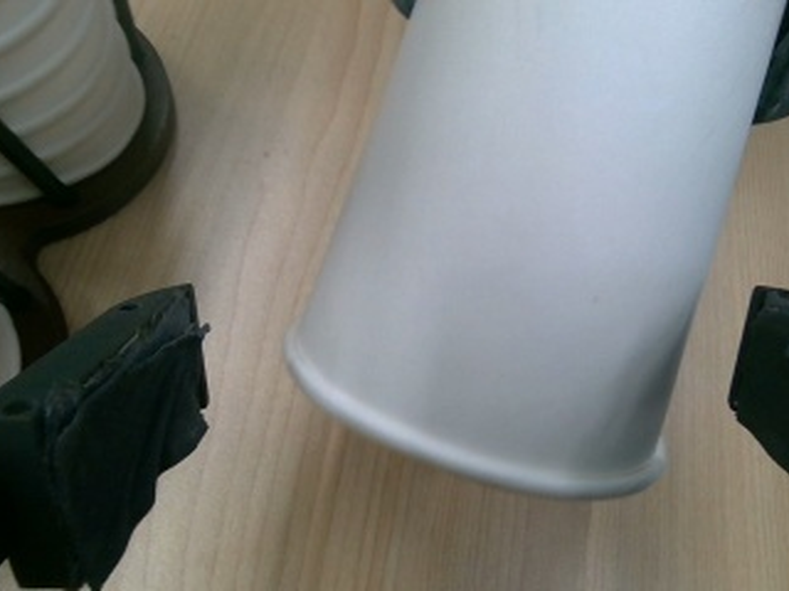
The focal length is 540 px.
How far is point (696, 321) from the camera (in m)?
0.216
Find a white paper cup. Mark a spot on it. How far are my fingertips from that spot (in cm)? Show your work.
Where the fingertips would meet: pixel (457, 331), depth ~ 11.4 cm
White paper cup: pixel (486, 338), depth ~ 8.4 cm
Ahead = object depth - fingertip depth = 8.4 - 11.4 = -3.0 cm
Right of the fingertips ~ 0.2 cm
Down from the fingertips ~ -0.1 cm
Total distance = sqrt(ahead**2 + right**2 + down**2) = sqrt((-3.0)**2 + 0.2**2 + (-0.1)**2) = 3.0 cm
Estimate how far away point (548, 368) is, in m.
0.085
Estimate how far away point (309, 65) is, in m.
0.229
